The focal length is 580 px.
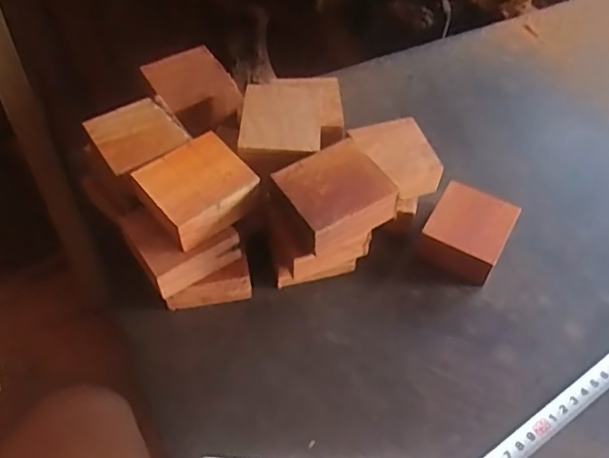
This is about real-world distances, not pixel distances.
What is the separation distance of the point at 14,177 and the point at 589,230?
1240mm

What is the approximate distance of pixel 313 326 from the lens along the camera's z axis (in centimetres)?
39.8

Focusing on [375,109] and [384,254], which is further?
[375,109]

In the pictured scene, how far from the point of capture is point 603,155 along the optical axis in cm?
49.6

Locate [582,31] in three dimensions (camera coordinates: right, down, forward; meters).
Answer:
(0.287, -0.204, 0.603)

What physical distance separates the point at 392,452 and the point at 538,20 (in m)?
0.483

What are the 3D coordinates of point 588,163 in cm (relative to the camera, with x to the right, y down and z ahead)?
(23.8, -5.5, 49.0)

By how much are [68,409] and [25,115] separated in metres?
0.690

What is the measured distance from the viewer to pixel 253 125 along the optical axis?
397mm

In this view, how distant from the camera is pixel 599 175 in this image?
48.3 cm

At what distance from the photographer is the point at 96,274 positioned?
4.249 feet

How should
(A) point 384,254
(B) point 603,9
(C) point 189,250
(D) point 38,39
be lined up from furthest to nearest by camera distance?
(D) point 38,39, (B) point 603,9, (A) point 384,254, (C) point 189,250

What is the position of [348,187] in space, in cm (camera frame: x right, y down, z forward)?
(2.8, -2.6, 36.4)

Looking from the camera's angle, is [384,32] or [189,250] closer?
[189,250]

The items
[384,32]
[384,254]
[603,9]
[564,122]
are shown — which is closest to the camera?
[384,254]

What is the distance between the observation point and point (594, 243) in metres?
0.443

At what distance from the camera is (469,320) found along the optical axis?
0.405 meters

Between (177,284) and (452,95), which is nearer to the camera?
(177,284)

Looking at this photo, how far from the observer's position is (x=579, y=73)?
566mm

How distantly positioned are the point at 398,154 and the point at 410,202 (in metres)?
0.037

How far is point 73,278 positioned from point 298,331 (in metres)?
1.024

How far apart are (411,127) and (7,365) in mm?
1130

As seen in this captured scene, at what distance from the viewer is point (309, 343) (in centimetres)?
39.1
